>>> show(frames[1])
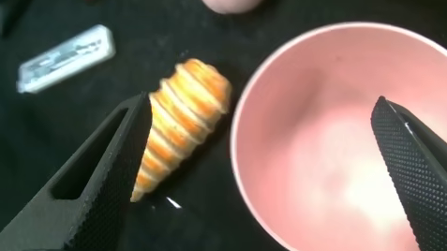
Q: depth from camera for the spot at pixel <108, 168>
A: 9.4 centimeters
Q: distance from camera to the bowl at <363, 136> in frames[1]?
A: 23.6 centimeters
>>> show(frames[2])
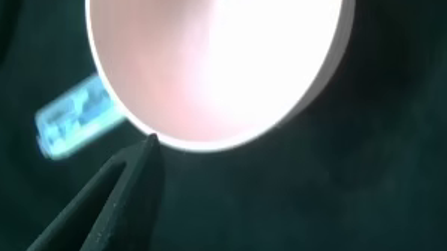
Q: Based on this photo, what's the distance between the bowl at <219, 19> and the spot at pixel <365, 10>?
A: 8.9 centimeters
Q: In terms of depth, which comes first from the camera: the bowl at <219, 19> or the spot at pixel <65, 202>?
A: the bowl at <219, 19>
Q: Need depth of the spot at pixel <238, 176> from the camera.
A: 31.6 centimeters
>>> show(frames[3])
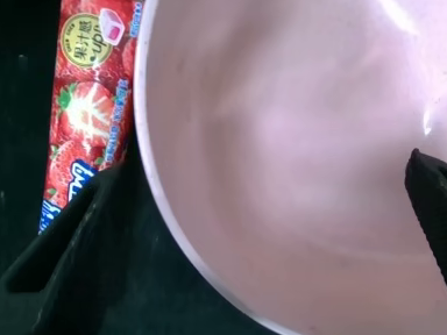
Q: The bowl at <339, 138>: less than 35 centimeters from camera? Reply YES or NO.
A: YES
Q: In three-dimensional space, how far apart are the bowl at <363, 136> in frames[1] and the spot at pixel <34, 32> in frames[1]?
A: 40.6 centimeters
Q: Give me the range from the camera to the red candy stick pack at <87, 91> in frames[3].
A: 13.5 centimeters
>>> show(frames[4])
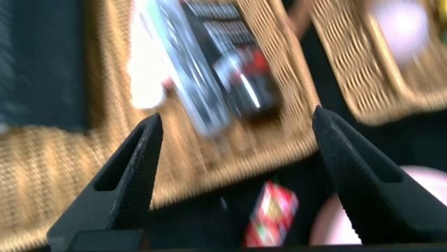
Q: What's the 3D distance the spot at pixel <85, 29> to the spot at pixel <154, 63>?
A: 7.3 centimeters
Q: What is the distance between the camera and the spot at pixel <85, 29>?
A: 20.7 centimeters
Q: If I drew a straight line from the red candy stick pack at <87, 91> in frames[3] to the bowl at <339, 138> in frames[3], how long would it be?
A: 9.8 centimeters
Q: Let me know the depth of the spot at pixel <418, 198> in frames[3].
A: 10.8 centimeters
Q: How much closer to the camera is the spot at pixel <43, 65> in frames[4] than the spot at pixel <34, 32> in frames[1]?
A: 22.0 centimeters
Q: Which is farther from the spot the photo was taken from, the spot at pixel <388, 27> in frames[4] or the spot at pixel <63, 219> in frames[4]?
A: the spot at pixel <388, 27> in frames[4]
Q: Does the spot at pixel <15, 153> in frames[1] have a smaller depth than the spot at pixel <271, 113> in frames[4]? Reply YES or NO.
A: NO
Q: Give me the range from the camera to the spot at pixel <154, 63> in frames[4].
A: 20.4 centimeters
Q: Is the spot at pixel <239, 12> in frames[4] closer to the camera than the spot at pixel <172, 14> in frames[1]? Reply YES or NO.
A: YES
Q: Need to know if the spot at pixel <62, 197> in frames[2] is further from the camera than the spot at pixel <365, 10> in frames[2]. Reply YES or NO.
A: YES
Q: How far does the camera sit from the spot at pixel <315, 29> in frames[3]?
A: 14.6 centimeters
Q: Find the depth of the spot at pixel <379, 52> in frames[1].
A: 19.6 centimeters
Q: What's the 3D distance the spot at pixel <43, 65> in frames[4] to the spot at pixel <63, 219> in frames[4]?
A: 16.2 centimeters
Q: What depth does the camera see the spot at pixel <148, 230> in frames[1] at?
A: 29.6 centimeters
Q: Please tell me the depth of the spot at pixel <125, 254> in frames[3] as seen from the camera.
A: 16.6 centimeters
